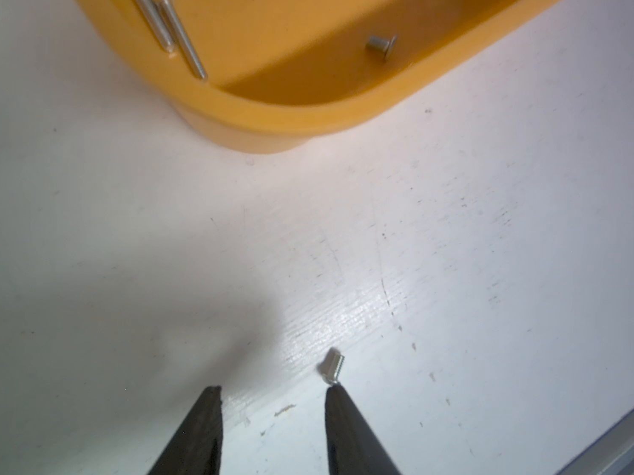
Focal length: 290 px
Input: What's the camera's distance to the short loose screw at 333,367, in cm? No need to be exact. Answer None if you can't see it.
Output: 14
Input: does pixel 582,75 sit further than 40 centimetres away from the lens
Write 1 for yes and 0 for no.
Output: 0
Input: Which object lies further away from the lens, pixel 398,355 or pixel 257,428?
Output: pixel 398,355
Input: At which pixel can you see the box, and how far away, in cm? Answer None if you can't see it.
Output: 270,114, 6 centimetres
